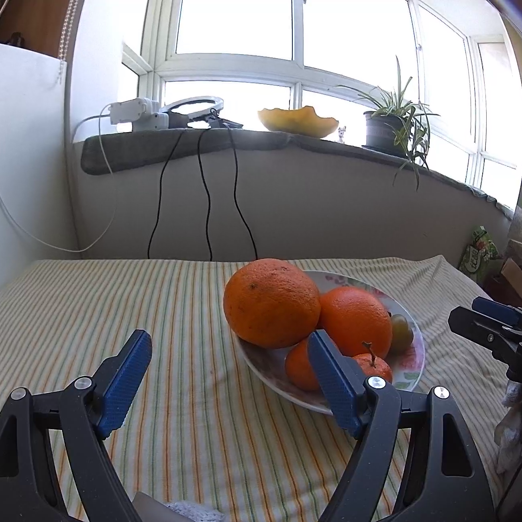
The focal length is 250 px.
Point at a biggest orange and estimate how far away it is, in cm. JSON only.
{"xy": [271, 301], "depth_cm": 15.3}
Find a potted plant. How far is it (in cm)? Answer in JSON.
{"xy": [411, 135], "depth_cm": 36.2}
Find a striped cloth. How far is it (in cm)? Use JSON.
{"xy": [206, 435], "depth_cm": 13.6}
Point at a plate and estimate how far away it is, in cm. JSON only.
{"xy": [266, 363], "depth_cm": 16.9}
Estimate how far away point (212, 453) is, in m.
0.124
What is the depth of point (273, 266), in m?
0.175
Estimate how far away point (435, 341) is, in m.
0.202
